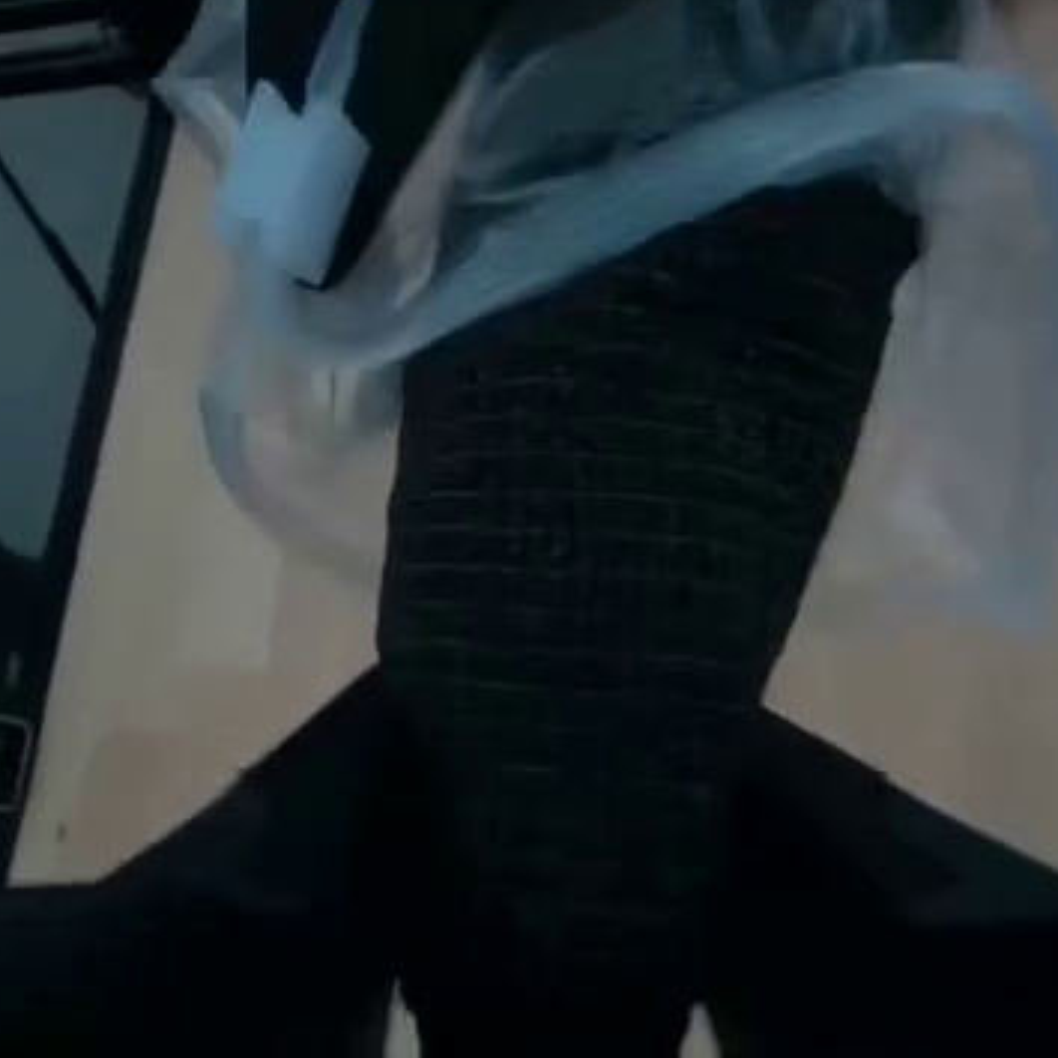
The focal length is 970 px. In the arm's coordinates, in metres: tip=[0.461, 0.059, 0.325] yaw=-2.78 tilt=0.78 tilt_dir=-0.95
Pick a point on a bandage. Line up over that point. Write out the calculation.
Bandage: pixel (626, 494)
Spot straight below the gripper: (532, 688)
Offset right in the picture ≈ 0.013 m
Offset up in the picture ≈ 0.009 m
Picture right, in the arm's axes = (cos(yaw), sin(yaw)) = (cos(-2.78), sin(-2.78)) = (-0.935, -0.354)
Picture up, in the arm's axes = (-sin(yaw), cos(yaw)) = (0.354, -0.935)
Move = offset right × picture right + offset up × picture up = 0.013 × (-0.935, -0.354) + 0.009 × (0.354, -0.935) = (-0.009, -0.013) m
Goal = tip + move = (0.461, 0.059) + (-0.009, -0.013) = (0.452, 0.046) m
Length of the move = √((-0.009)² + (-0.013)²) = 0.016 m
Already lined up (within 0.02 m)? 0.016 < 0.02, so yes
